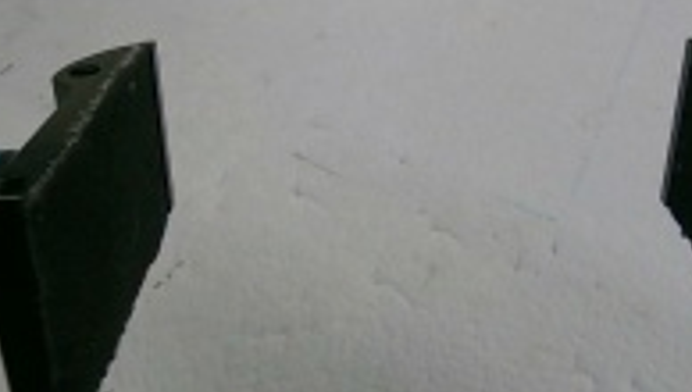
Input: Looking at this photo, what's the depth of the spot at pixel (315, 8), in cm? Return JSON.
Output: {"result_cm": 22.2}
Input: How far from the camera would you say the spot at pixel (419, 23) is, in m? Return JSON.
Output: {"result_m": 0.219}
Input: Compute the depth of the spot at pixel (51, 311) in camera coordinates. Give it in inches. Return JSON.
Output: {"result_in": 3.1}
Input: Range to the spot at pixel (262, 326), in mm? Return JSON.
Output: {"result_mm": 165}
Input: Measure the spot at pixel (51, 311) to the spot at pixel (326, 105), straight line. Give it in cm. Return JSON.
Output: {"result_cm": 13.0}
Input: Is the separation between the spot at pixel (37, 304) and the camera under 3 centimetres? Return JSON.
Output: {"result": false}
